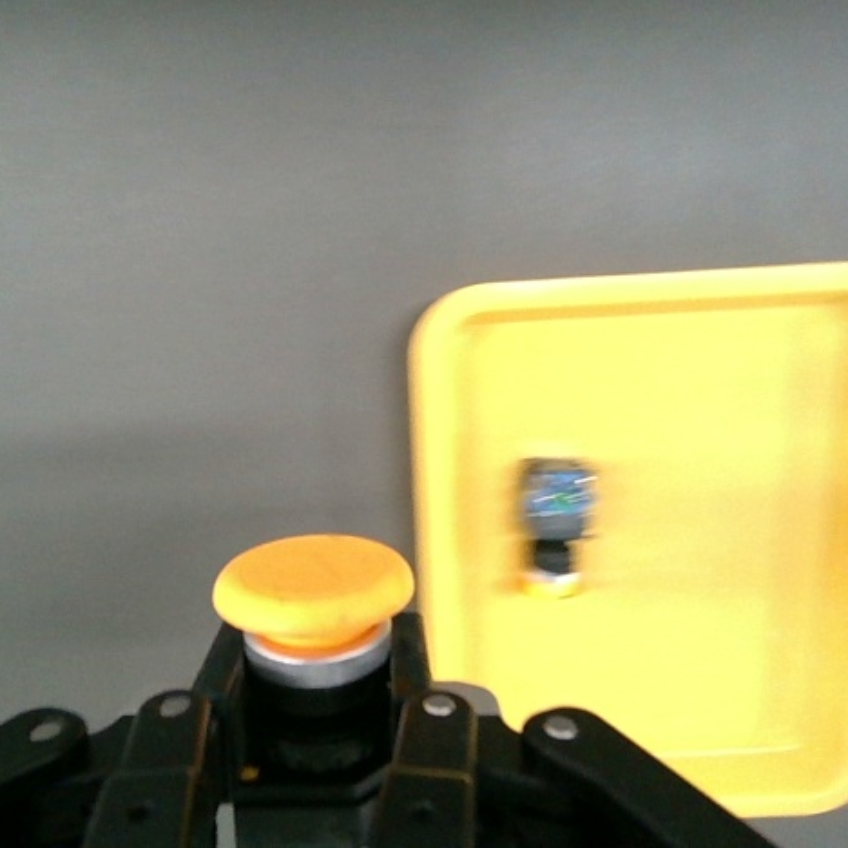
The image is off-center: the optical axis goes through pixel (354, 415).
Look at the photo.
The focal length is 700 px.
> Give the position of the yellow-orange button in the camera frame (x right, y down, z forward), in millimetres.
(-8, 32, 126)
